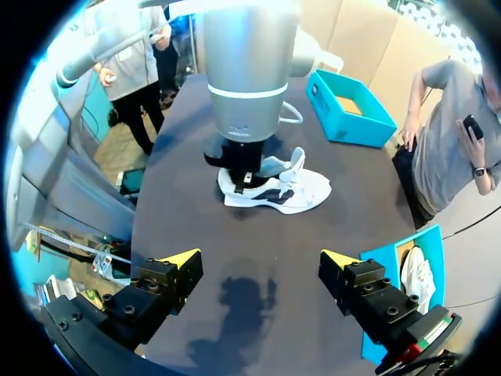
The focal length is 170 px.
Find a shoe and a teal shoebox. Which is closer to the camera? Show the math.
Shoe: at (293, 189), depth ≈ 38.1 cm
Teal shoebox: at (347, 90), depth ≈ 67.7 cm
Comparison: 38.1 < 67.7
Closer to the camera: shoe
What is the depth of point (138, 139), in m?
1.10
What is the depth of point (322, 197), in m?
0.41
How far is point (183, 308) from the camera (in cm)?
29.6
